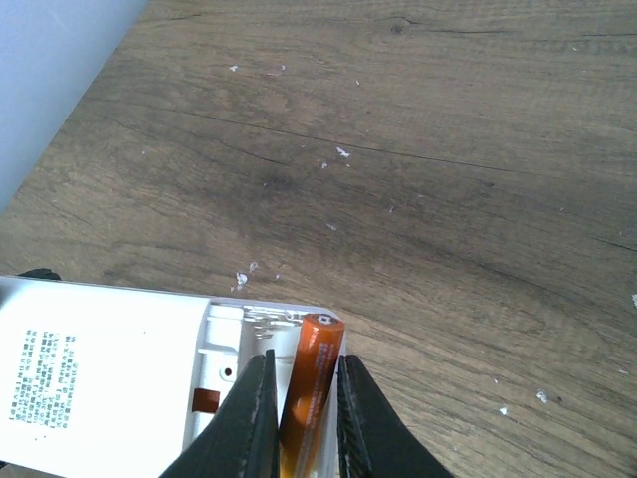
From the camera's point of view, which is nearer: the orange battery at column 311, row 378 or the spot at pixel column 583, row 234?
1) the spot at pixel column 583, row 234
2) the orange battery at column 311, row 378
2)
Can you measure the orange battery at column 311, row 378 to the spot at pixel column 374, row 113?
1) 12in
2) 3in
3) 6in
4) 23in
1)
Less than 7in from the camera: is that where the spot at pixel column 515, row 151 is?
1) Yes
2) No
2)
Distance from the spot at pixel column 593, row 370 to the spot at pixel column 583, row 234?
1) 2in
2) 3in
2)
From the camera, how far is the spot at pixel column 426, row 297?
1) 11in
2) 19in
3) 35in
1)
Can you tell how far the spot at pixel column 593, row 370 is from the camera?
1) 9in
2) 28in
3) 16in
1)
How far does the spot at pixel column 495, row 130 lie from the point of view of this shot?
1) 12in
2) 3in
3) 5in
4) 26in
1)
